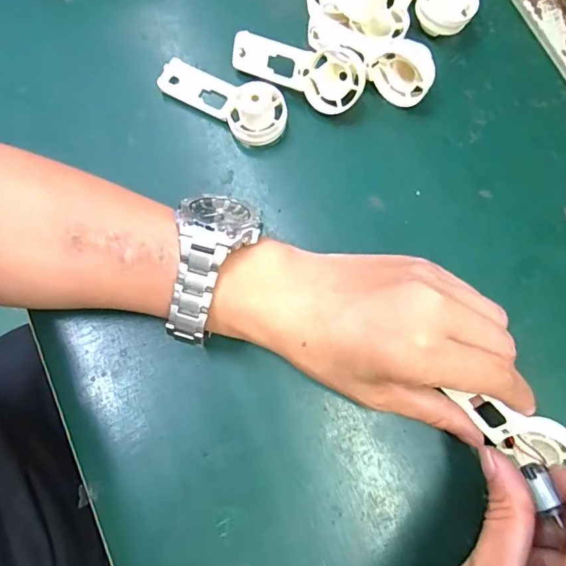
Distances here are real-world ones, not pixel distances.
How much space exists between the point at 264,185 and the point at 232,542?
0.729 feet

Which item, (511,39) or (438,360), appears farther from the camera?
(511,39)

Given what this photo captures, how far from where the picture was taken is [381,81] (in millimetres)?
337

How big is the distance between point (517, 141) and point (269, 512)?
0.953 feet

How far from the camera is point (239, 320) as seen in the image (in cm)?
26.4

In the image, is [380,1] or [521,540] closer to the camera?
[521,540]

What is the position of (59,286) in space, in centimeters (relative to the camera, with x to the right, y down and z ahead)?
(-12.5, 0.2, 27.0)

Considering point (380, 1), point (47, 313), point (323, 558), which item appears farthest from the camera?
point (380, 1)

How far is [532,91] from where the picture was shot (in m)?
0.346

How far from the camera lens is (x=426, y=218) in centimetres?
32.2

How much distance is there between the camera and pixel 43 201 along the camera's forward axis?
265 millimetres

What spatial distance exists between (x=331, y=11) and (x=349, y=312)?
0.745 ft

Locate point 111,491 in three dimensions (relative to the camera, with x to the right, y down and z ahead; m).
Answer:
(-0.102, 0.123, 0.284)

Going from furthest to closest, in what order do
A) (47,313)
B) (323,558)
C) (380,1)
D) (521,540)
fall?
(380,1) > (47,313) > (323,558) > (521,540)

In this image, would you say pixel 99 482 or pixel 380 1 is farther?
pixel 380 1

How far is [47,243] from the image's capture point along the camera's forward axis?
0.852ft

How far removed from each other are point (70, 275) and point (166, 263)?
5.3cm

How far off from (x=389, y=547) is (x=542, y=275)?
19.1cm

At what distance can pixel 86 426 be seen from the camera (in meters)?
0.297

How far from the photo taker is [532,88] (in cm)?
34.7

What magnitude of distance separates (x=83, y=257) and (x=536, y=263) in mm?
276

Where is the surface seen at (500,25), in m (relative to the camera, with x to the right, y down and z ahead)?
(0.159, -0.188, 0.363)

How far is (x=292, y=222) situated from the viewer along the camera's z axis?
32.5 cm
